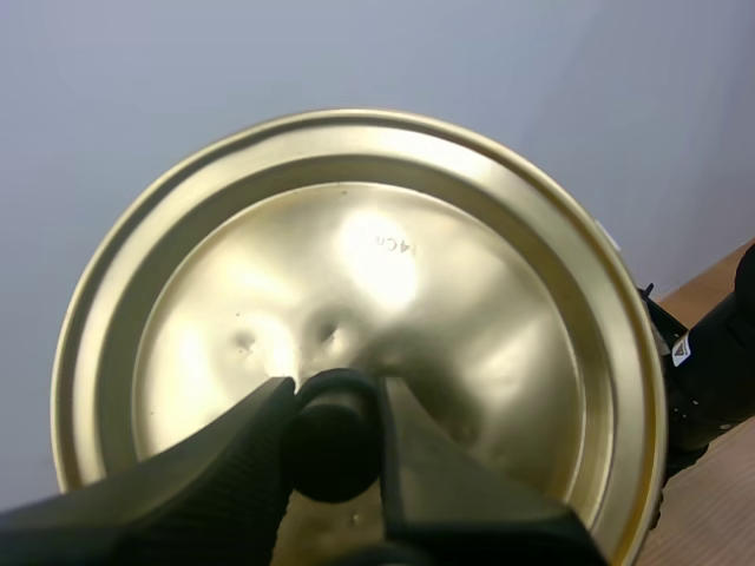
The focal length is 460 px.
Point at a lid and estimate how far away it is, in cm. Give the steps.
Location: (375, 242)
Edges: (80, 280), (656, 357)
Apparent span = √((656 − 80)² + (357 − 280)²) = 581 px
True span ≈ 16.6 cm
Distance = focal length × true span / apparent span = 460 × 16.6 / 581 = 13.1 cm
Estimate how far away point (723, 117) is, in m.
0.55
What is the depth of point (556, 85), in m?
0.44
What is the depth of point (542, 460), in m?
0.13
